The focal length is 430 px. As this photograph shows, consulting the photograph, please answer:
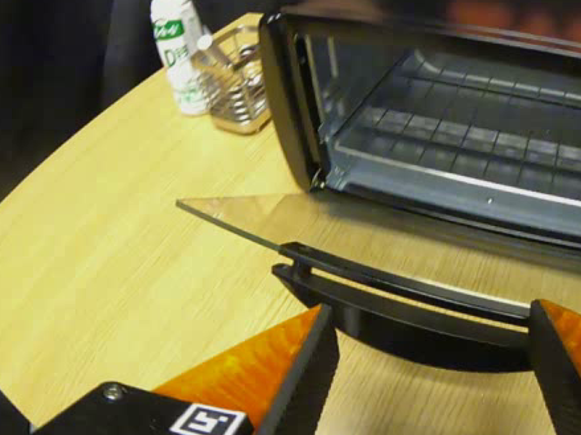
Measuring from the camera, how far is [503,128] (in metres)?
0.306

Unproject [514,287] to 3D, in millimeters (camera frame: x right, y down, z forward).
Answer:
(145, 60, 263)

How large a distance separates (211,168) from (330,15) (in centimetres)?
23.9

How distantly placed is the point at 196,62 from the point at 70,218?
22.8 centimetres

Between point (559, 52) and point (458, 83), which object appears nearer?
point (559, 52)

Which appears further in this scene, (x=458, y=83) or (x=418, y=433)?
(x=458, y=83)

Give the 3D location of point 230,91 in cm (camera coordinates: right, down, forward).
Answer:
(-6.4, -13.8, 41.4)

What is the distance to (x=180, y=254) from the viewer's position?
0.357m

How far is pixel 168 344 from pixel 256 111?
25.9cm

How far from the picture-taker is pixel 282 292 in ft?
1.023

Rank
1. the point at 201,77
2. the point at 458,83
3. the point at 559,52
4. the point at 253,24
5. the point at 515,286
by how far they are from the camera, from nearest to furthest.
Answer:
the point at 559,52
the point at 515,286
the point at 458,83
the point at 201,77
the point at 253,24

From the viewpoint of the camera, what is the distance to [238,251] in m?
0.343

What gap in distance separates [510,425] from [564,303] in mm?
103

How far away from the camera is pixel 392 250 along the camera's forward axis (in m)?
0.307

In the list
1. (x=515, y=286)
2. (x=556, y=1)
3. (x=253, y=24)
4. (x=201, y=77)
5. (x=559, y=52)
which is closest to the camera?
(x=559, y=52)

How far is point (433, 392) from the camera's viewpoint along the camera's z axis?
0.240 m

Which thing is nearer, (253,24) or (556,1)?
(556,1)

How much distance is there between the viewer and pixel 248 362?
0.396ft

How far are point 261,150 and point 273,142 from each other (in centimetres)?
1.5

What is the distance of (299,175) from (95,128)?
1.151 feet

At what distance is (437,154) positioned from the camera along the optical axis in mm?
310

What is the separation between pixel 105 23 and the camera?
741mm

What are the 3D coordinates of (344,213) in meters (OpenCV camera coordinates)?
(0.041, -0.003, 0.329)
